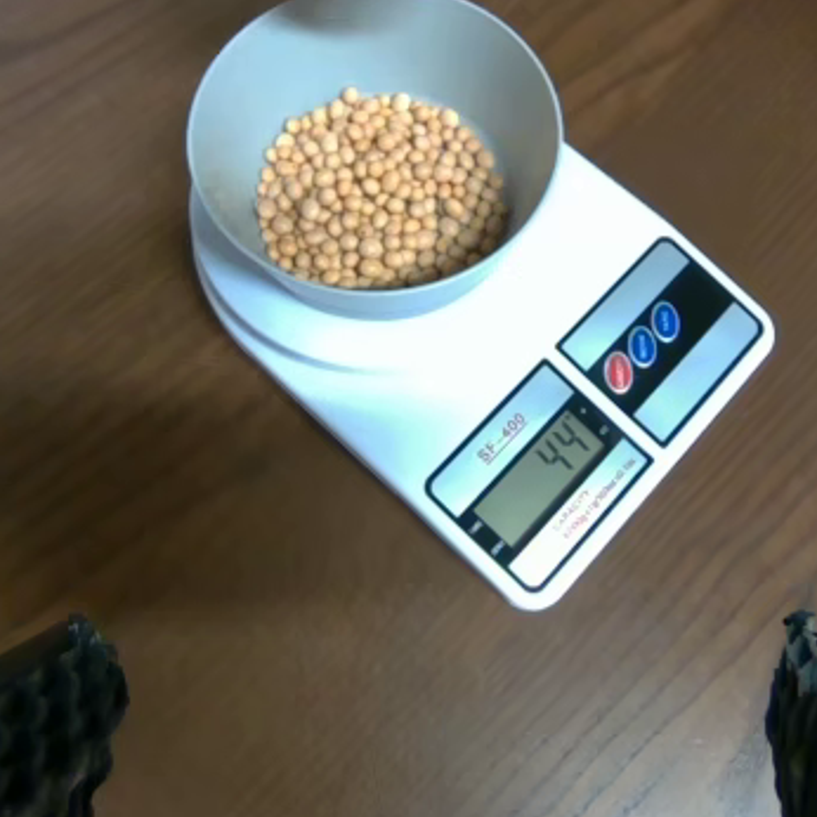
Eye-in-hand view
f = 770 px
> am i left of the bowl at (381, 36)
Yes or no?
No
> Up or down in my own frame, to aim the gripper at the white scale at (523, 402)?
Down
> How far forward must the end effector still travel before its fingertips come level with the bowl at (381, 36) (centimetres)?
23.8 cm
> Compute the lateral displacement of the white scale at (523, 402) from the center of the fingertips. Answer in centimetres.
2.6 cm right
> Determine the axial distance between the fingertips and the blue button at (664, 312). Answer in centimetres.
21.4 cm
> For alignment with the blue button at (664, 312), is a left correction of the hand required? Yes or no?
No
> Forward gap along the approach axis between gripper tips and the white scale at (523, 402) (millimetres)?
184 mm
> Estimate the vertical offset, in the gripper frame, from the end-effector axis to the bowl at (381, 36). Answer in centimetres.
7.0 cm up
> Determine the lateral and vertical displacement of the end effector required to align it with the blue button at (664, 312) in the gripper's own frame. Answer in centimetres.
8.3 cm right / 2.7 cm down
